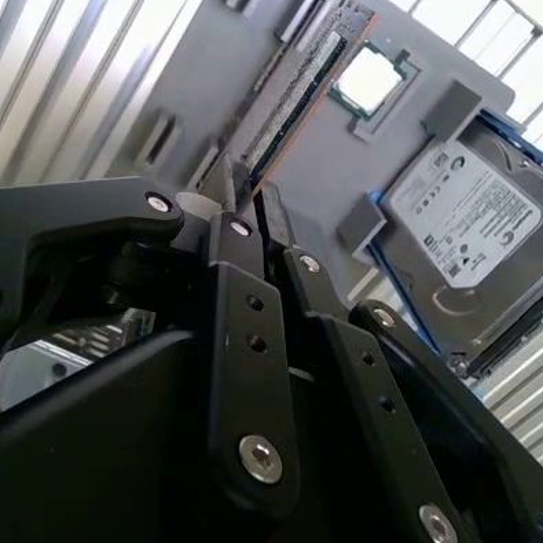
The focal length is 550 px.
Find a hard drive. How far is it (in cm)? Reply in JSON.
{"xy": [481, 241], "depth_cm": 28.4}
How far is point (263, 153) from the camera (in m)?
0.148
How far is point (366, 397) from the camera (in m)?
0.080
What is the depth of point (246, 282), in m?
0.097
